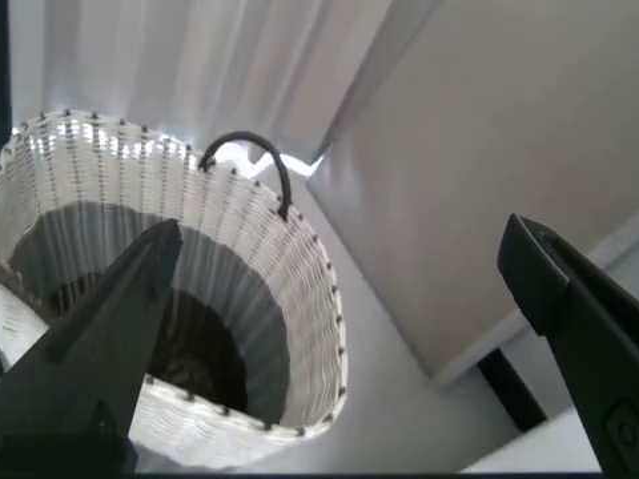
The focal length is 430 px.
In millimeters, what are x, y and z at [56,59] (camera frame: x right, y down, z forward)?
(-645, -443, 1028)

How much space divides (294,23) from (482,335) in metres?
0.963

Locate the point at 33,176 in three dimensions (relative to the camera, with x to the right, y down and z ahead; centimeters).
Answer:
(-38.6, -8.6, 56.7)

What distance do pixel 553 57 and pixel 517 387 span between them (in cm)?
81.9

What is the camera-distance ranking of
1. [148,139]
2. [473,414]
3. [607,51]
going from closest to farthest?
[148,139] < [607,51] < [473,414]

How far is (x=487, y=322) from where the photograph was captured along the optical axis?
1.055 m

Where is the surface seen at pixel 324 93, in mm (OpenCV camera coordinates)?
(14, -476, 1405)

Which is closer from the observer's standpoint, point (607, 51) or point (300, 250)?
point (300, 250)

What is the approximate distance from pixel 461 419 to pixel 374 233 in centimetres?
56.1

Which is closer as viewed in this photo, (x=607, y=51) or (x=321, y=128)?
(x=607, y=51)

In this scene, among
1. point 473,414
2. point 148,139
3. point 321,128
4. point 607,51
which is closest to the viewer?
point 148,139

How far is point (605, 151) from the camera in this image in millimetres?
894

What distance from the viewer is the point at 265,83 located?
128.7 centimetres

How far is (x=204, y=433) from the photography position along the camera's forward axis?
39.7 cm

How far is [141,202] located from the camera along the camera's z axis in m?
0.691

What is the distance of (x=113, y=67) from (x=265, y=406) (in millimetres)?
942

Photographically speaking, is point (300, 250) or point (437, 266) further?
point (437, 266)

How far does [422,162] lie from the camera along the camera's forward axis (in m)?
1.219

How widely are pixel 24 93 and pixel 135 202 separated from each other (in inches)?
25.42

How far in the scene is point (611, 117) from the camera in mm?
886

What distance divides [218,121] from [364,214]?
0.533 metres

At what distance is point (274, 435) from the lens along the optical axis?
0.389 meters

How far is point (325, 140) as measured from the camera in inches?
61.31
